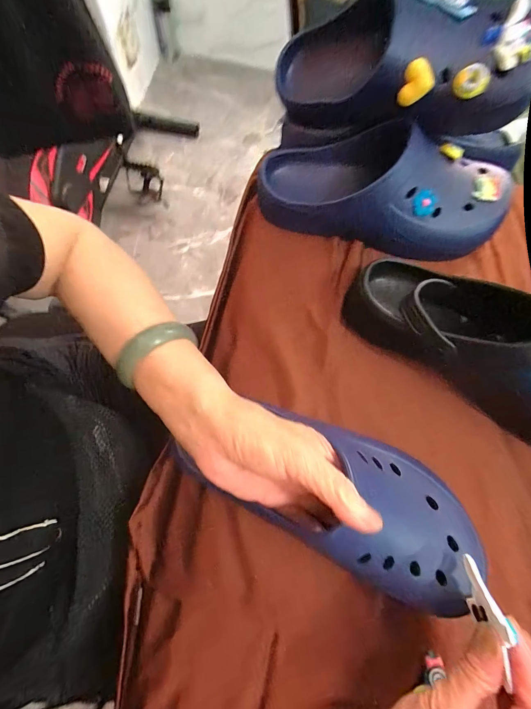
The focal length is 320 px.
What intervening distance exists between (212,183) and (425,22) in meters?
1.002

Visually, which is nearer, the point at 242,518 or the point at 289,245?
the point at 242,518

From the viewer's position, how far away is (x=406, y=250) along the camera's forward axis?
0.370 m

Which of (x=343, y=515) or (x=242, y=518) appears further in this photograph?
(x=242, y=518)

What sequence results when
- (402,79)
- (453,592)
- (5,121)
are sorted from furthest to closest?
(5,121)
(402,79)
(453,592)

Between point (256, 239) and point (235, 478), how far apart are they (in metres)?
0.290

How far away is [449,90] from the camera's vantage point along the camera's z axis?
30.0 cm

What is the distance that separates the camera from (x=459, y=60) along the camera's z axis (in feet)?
0.947

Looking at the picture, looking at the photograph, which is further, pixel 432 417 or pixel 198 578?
pixel 432 417

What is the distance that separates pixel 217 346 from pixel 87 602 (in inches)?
10.45

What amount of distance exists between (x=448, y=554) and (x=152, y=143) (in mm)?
1489

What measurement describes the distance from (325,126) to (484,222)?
8.57 inches

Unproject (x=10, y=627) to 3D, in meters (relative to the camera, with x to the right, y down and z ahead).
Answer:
(-0.179, 0.191, 0.221)

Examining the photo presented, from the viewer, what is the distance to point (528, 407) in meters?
0.295

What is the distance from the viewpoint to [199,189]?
3.758 feet

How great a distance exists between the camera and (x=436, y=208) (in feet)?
1.136

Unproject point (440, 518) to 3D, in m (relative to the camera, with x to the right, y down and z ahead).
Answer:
(0.133, 0.124, 0.240)

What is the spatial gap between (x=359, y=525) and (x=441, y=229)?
32.7cm

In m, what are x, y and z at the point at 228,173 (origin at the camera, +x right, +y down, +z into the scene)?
(-0.137, -0.665, 1.163)

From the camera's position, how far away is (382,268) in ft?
1.113

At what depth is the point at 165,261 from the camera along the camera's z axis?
1.040 metres

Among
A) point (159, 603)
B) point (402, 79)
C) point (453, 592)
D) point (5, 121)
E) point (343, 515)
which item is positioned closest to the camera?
point (343, 515)

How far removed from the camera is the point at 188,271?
3.397ft
